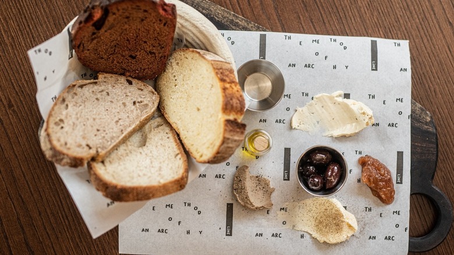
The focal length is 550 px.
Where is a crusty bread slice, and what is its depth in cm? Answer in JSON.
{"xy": [95, 118], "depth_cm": 57.3}
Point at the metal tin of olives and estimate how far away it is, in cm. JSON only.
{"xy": [322, 170], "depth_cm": 67.7}
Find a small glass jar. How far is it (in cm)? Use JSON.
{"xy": [258, 142], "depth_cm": 67.0}
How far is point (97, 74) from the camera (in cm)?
59.9
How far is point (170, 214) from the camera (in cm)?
68.7
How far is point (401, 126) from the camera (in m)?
0.700
